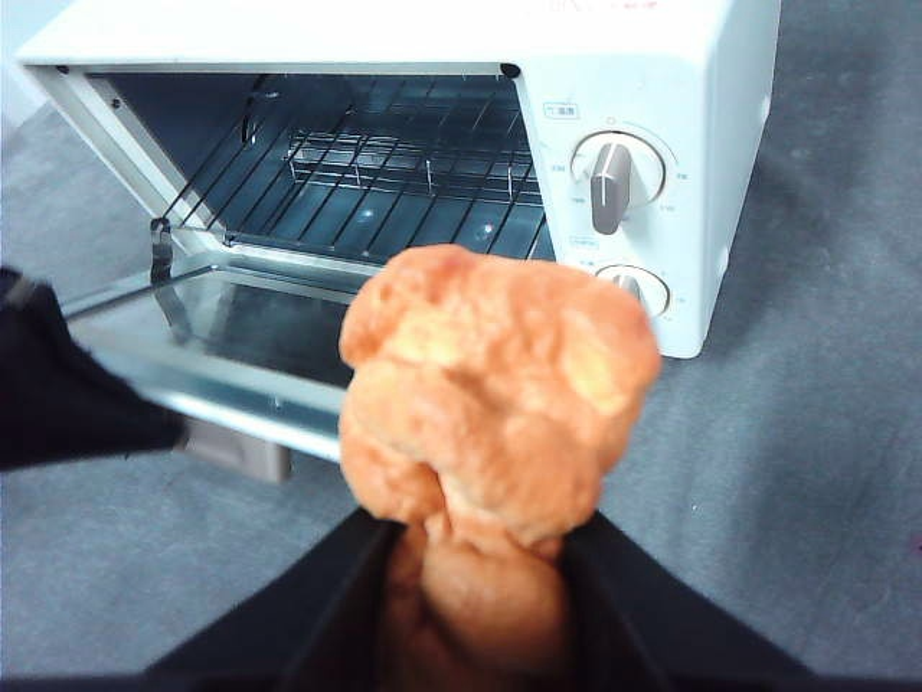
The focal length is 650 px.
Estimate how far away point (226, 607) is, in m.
0.360
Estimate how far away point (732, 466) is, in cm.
33.2
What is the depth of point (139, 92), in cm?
38.8
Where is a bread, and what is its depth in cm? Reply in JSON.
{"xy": [504, 371], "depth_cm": 9.9}
